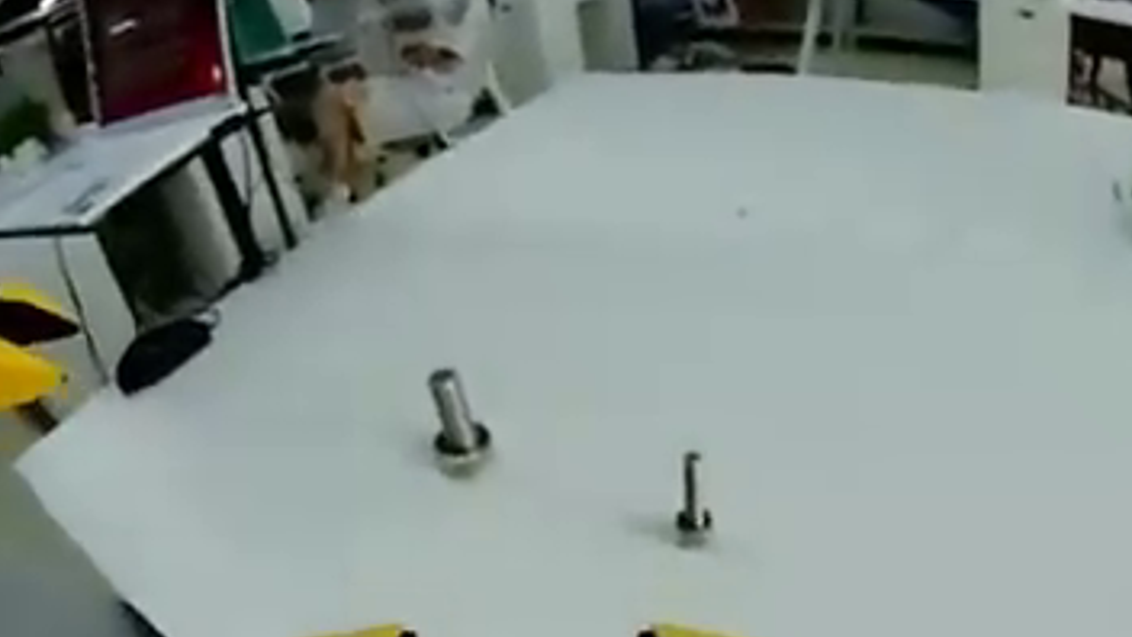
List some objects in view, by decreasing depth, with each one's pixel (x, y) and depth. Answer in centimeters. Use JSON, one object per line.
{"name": "black computer mouse", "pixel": [159, 352], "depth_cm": 61.9}
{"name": "metal bolt", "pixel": [461, 442], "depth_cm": 41.3}
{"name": "metal bolt", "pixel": [693, 522], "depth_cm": 33.5}

